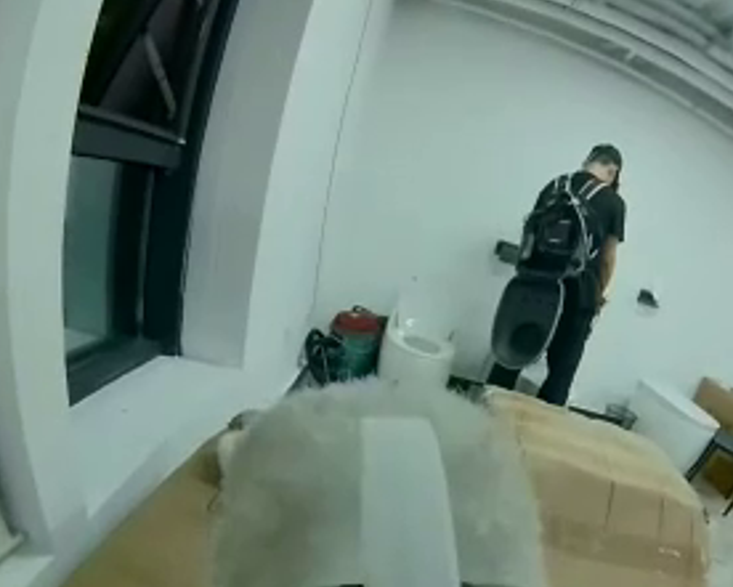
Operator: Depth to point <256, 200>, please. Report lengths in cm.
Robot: Approximately 120.6 cm
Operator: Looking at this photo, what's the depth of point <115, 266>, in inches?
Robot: Approximately 48.4 in
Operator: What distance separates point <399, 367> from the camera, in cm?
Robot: Approximately 209.3 cm
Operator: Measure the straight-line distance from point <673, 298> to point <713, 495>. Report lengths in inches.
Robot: Approximately 56.3 in
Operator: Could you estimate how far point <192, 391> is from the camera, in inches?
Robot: Approximately 42.6 in
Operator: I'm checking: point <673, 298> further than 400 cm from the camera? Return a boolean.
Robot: False
